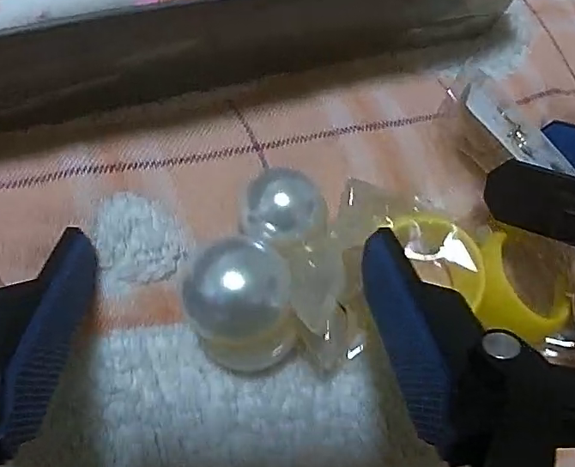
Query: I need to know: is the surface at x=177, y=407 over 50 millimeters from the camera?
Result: yes
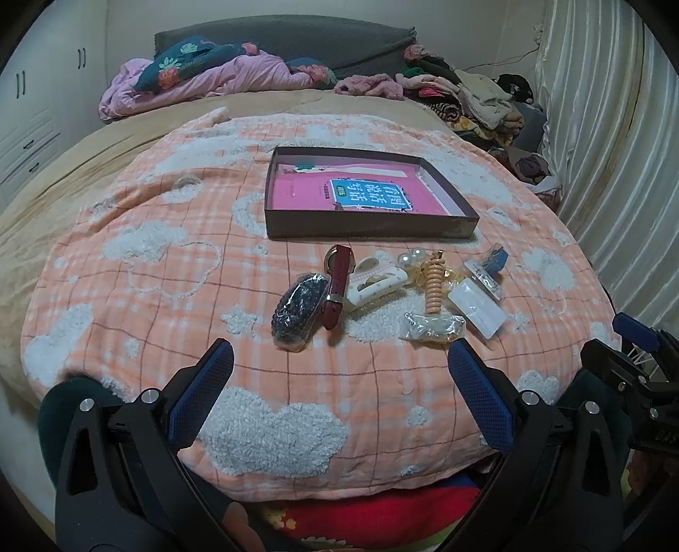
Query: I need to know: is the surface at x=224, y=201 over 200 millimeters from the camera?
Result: yes
